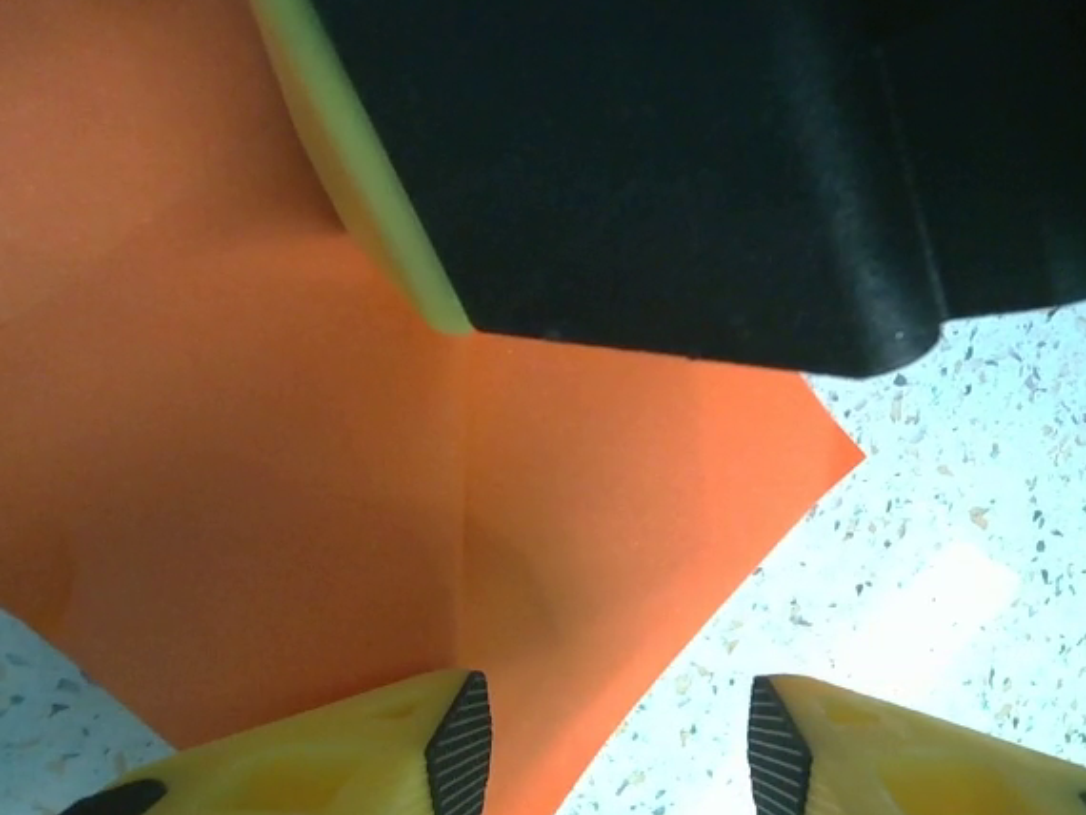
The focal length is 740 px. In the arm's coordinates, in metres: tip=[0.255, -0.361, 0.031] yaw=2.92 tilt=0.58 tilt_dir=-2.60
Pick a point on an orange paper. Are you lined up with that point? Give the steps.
Orange paper: pixel (286, 501)
Going straight down, the gripper lands at: (562, 653)
Gap right in the picture ≈ -0.037 m
Gap up in the picture ≈ 0.025 m
Picture right, in the arm's axes = (cos(yaw), sin(yaw)) = (cos(2.92), sin(2.92)) = (-0.976, 0.220)
Picture up, in the arm's axes = (-sin(yaw), cos(yaw)) = (-0.220, -0.976)
Move = gap right × picture right + gap up × picture up = -0.037 × (-0.976, 0.220) + 0.025 × (-0.220, -0.976) = (0.031, -0.033) m
New position = tip + move = (0.255, -0.361) + (0.031, -0.033) = (0.286, -0.394) m
Distance to move = √(0.031² + (-0.033)²) = 0.045 m
Lined up (within 0.02 m)? 0.045 ≥ 0.02, so no
